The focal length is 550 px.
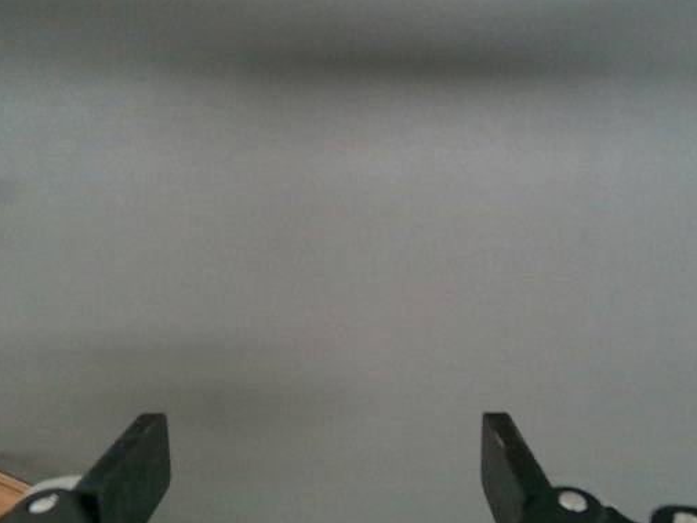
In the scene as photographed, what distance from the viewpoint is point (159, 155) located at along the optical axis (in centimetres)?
57.5

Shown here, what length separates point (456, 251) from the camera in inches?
23.68

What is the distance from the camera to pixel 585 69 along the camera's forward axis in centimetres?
56.8

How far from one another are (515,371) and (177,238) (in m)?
0.406

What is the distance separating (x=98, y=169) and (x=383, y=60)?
0.319 m

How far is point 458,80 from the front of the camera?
568 mm

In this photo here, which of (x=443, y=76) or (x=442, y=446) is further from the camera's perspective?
(x=442, y=446)

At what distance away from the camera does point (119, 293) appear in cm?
60.0

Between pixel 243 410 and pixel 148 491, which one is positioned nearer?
pixel 148 491

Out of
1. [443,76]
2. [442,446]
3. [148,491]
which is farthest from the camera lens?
[442,446]

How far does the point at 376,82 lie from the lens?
1.859ft

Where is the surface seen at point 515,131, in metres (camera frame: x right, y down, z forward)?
(0.179, -0.139, 0.578)

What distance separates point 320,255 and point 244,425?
0.213 meters

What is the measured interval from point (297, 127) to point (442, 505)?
1.536 feet

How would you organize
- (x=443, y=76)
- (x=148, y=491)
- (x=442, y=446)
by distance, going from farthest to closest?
(x=442, y=446) → (x=443, y=76) → (x=148, y=491)

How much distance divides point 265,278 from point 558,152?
34.5 centimetres

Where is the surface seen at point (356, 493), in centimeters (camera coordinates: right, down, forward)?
(1.0, 27.0, 65.5)

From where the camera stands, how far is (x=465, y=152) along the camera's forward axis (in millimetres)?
581

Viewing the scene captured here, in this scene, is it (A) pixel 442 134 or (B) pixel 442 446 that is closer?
(A) pixel 442 134

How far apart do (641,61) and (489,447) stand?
1.888ft

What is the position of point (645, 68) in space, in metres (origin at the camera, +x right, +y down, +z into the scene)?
(0.314, -0.205, 0.571)

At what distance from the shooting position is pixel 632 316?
0.620 metres

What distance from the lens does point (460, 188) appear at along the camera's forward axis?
1.930 ft
